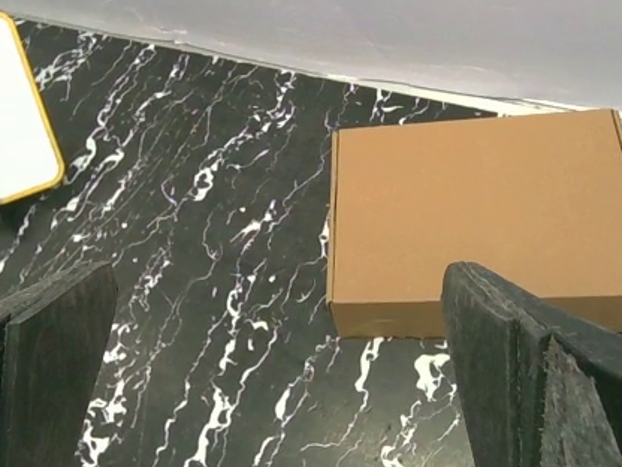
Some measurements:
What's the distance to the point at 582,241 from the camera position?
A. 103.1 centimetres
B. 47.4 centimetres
B.
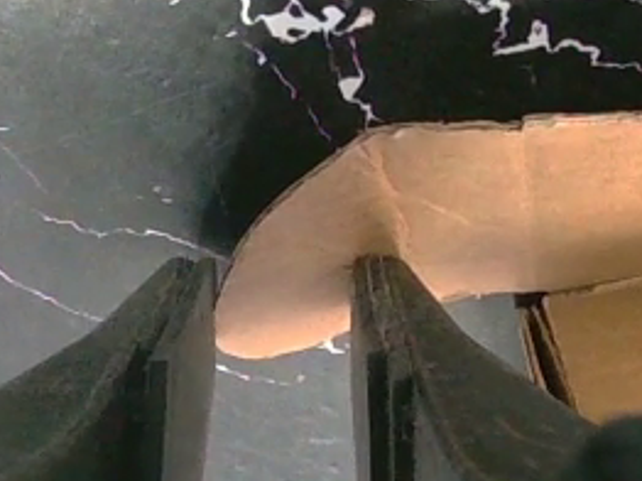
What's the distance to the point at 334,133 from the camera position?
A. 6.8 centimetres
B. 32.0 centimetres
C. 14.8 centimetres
C.
